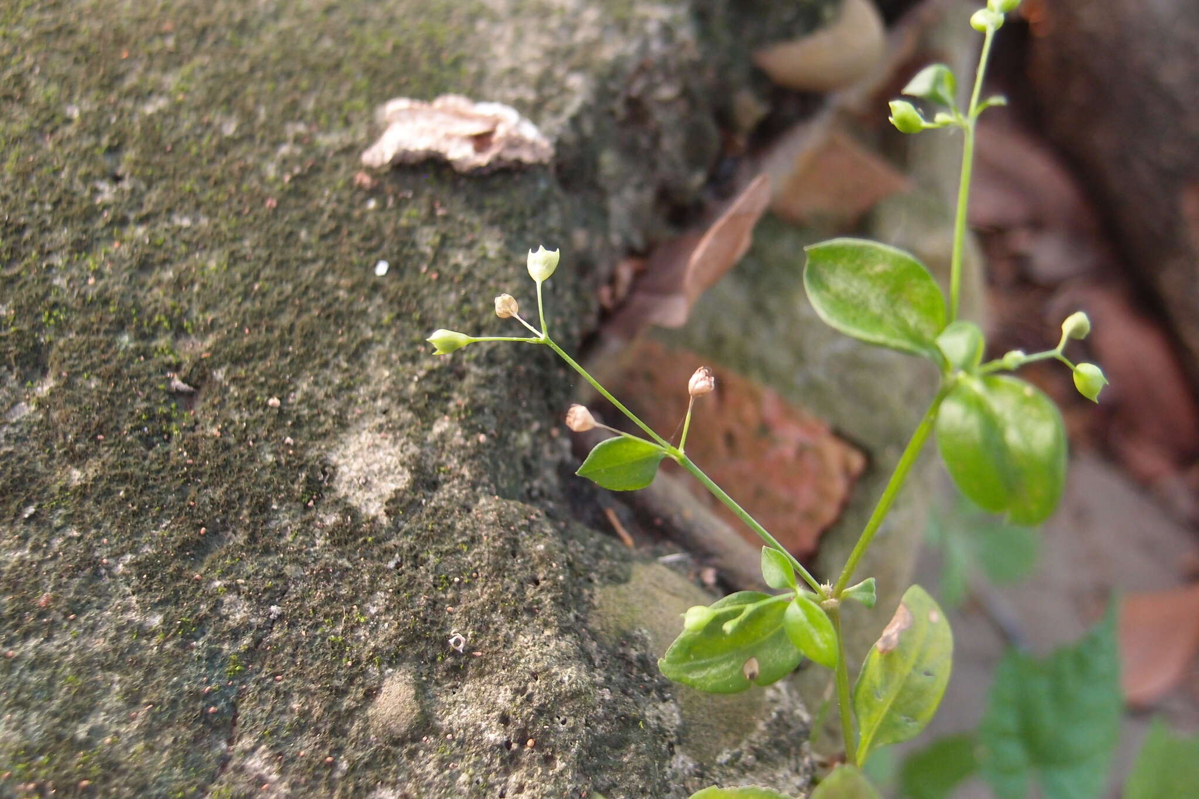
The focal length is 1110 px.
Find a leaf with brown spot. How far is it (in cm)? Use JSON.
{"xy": [903, 674], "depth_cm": 13.2}
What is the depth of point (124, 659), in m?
0.127
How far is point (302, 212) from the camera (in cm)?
15.3
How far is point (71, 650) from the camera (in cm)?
12.6
